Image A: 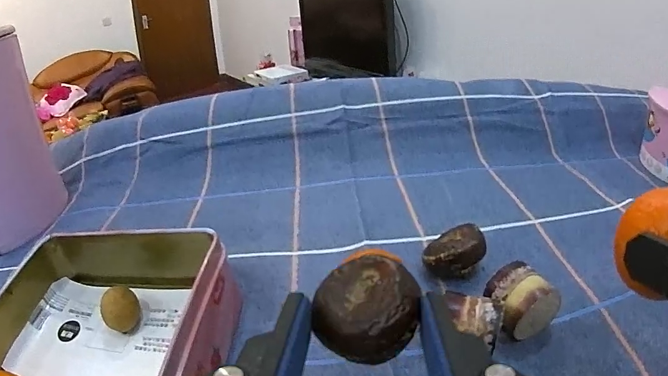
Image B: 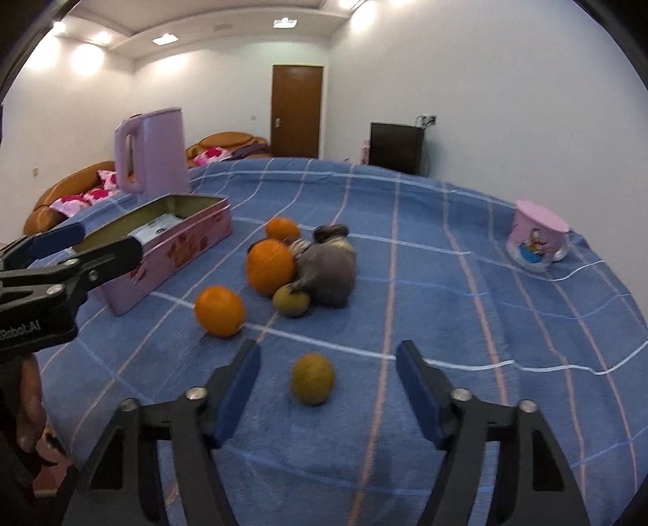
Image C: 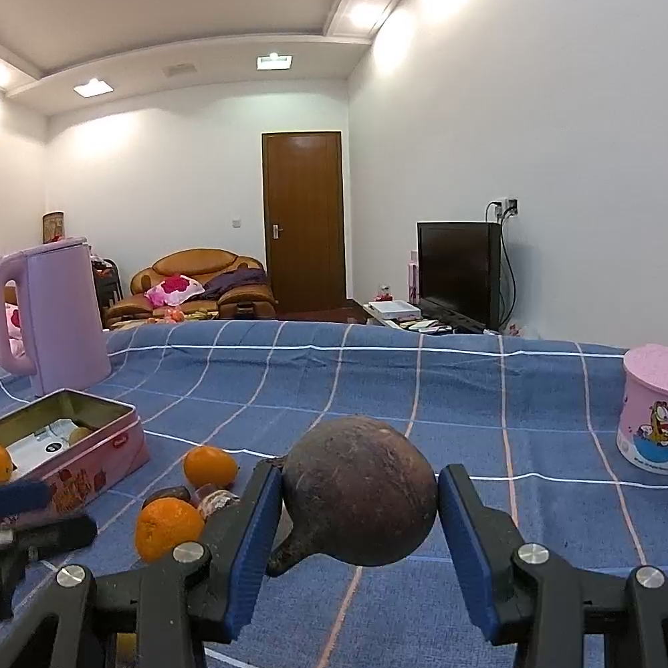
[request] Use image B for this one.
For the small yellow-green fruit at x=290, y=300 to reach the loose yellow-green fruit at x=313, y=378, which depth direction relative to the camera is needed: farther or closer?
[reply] closer
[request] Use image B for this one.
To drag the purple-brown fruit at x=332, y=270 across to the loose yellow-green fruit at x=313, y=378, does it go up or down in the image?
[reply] down
